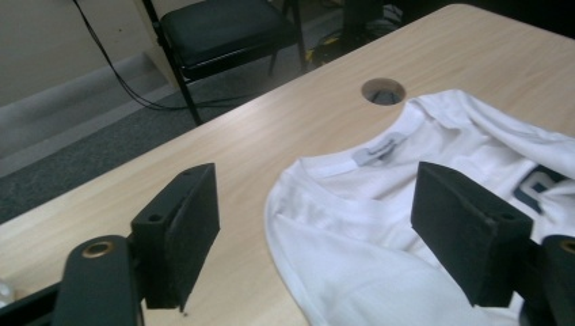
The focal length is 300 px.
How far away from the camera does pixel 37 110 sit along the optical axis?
1427 mm

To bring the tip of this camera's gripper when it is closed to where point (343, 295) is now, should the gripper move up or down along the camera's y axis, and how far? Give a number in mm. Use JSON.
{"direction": "down", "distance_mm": 84}

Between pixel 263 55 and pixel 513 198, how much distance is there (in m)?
0.853

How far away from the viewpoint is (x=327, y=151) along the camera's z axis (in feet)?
0.947

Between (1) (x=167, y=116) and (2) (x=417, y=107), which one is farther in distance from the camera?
(1) (x=167, y=116)

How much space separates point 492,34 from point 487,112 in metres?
0.172

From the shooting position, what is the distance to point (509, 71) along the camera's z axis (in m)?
0.340

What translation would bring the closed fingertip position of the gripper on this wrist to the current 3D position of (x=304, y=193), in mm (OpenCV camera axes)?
(5, 19, 147)

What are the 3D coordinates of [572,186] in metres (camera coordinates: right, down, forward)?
(0.231, 0.019, 0.237)

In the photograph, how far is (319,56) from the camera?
56.38 inches

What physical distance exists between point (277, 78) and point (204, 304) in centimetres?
131.4

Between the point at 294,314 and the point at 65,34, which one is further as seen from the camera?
the point at 65,34

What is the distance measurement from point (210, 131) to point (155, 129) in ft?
3.496

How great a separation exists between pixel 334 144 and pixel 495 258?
23.2 cm

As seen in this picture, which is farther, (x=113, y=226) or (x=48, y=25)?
(x=48, y=25)

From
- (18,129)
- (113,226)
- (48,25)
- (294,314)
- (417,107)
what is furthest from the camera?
(18,129)

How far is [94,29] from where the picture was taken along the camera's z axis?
1134 mm

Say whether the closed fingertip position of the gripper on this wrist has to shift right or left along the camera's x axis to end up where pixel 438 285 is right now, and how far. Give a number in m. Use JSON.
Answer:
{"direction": "right", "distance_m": 0.086}

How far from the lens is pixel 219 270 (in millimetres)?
224

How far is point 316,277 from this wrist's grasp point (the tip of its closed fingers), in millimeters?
126

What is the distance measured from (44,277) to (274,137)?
0.748 feet

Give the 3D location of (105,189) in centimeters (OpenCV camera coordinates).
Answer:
(-17.7, 2.5, 28.4)

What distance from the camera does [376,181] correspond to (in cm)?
26.1

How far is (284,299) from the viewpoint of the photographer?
0.679 feet

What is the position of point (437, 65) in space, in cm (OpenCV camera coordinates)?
(18.3, -11.9, 35.8)

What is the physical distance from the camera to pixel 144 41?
49.83 inches

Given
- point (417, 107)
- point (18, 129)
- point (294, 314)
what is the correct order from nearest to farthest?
1. point (294, 314)
2. point (417, 107)
3. point (18, 129)
